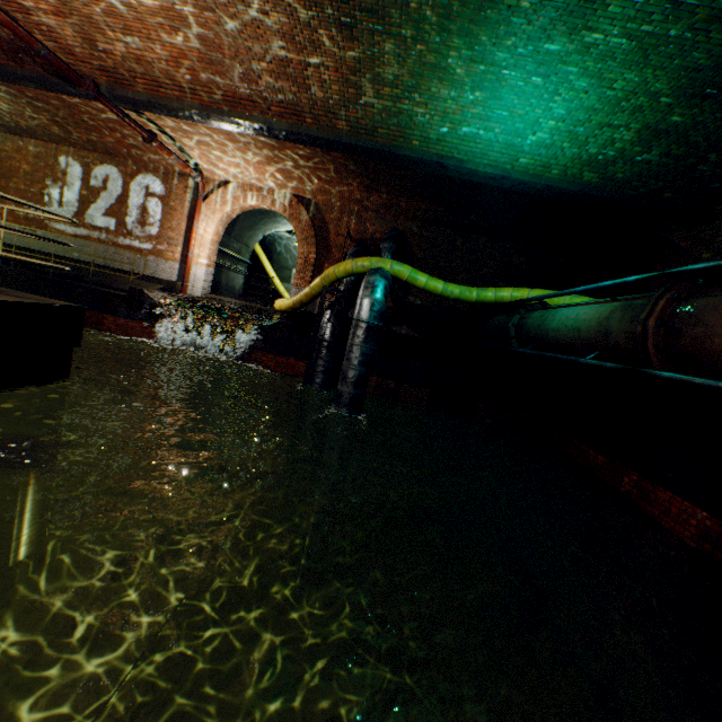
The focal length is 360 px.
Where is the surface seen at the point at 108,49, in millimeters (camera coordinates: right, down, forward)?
(-4676, -5785, 6695)

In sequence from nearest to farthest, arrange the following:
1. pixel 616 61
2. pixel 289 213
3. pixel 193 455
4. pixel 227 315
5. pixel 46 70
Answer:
1. pixel 616 61
2. pixel 46 70
3. pixel 193 455
4. pixel 289 213
5. pixel 227 315

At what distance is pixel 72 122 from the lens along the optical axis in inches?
437

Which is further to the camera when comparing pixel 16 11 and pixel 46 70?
pixel 46 70

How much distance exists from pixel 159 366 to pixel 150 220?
18.5ft

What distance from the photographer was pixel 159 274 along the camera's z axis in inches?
510

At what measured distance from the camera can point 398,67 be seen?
564cm

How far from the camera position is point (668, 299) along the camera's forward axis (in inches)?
148

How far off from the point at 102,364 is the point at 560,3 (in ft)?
42.6

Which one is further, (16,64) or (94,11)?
(16,64)

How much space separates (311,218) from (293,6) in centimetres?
752

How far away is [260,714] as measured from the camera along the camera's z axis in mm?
5496

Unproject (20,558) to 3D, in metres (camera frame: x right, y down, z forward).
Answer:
(-5.59, 3.25, 5.93)

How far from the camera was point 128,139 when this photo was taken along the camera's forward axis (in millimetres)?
11352

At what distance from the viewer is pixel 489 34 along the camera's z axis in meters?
4.70

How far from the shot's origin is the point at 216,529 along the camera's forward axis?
9.03 meters

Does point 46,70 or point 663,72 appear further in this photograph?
point 46,70

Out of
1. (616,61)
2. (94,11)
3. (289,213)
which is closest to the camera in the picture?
(616,61)

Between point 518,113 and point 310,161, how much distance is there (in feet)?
19.2

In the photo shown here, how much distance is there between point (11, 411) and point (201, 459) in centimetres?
615

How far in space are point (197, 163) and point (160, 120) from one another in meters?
2.44

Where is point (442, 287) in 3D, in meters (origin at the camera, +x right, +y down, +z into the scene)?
(2.09, -1.89, 9.22)

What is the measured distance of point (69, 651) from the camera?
5395 mm
